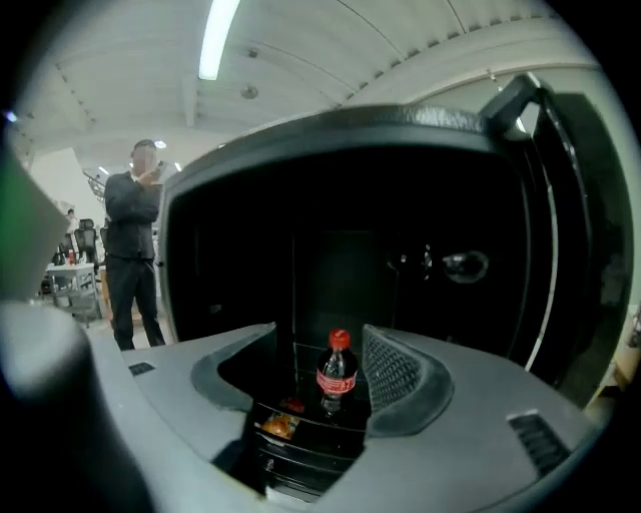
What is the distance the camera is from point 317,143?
3.43 inches

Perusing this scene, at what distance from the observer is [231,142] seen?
103 mm

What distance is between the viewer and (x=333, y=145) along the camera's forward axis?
0.085 m

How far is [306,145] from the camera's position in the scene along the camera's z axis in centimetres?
8.9

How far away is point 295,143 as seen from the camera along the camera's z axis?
91 millimetres

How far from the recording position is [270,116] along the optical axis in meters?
1.702
